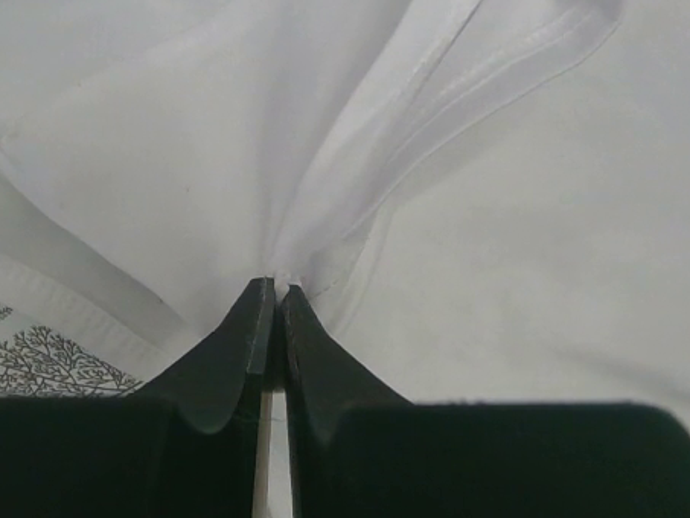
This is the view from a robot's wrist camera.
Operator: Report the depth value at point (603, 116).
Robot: 21.5 centimetres
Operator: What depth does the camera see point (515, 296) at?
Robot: 23.2 centimetres
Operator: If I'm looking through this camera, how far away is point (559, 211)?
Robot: 22.3 centimetres
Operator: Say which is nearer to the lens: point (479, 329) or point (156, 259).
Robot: point (156, 259)
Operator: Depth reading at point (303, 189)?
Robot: 18.6 centimetres
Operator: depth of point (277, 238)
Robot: 18.9 centimetres
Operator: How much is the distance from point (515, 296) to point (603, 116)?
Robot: 7.1 centimetres
